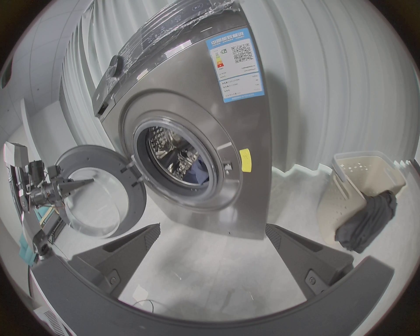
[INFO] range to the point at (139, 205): 46.3 cm
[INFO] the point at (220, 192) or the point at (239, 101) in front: The point at (239, 101)
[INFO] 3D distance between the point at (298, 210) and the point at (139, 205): 84.6 cm
